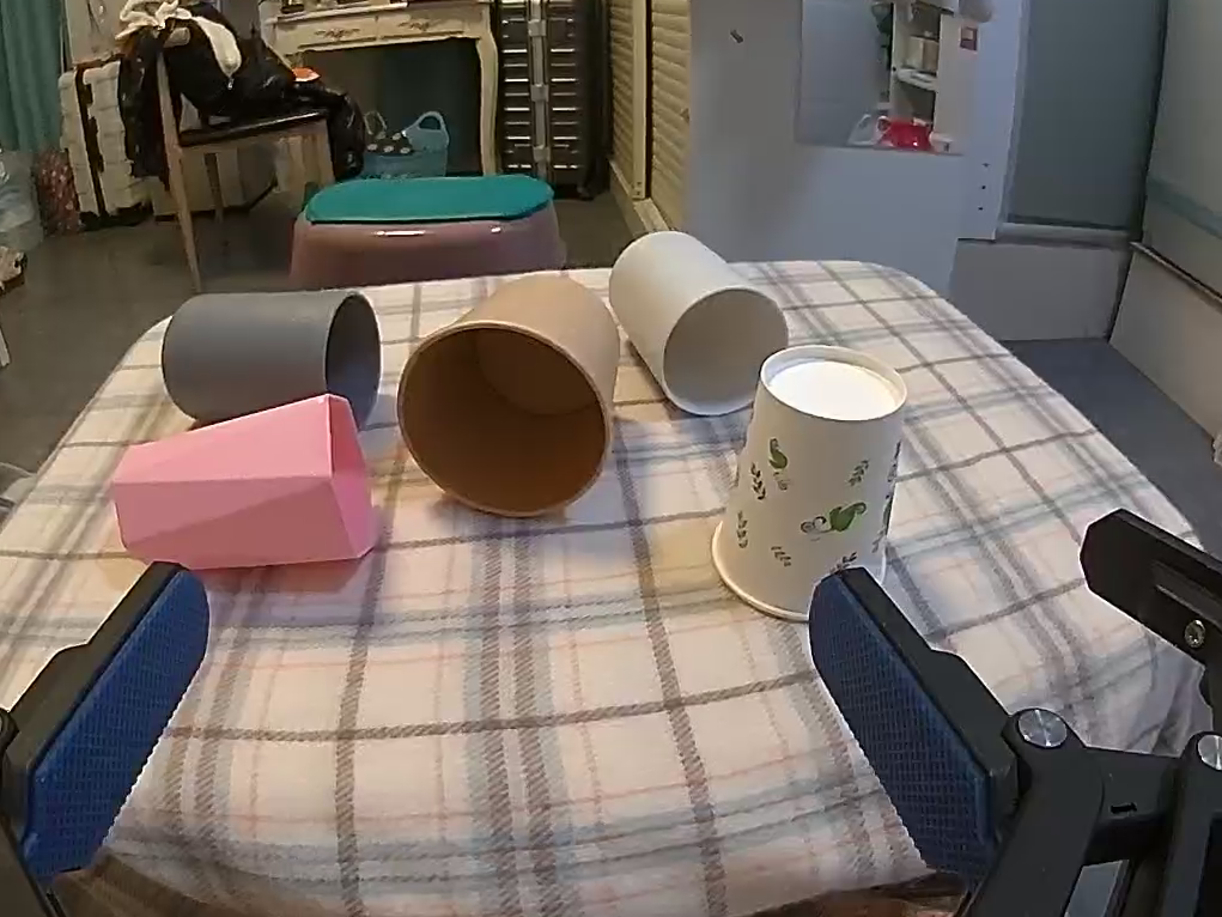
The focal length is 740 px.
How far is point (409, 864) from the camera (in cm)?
18.1
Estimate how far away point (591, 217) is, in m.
2.34
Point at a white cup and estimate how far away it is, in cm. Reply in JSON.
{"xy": [809, 506], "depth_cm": 23.0}
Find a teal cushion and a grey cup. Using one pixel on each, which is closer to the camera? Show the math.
Teal cushion: pixel (437, 199), depth ≈ 89.9 cm
Grey cup: pixel (237, 356), depth ≈ 34.5 cm
Compare the depths: 34.5 < 89.9
Closer: grey cup
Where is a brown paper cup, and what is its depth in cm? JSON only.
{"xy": [510, 393], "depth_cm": 37.4}
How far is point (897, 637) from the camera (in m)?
0.08
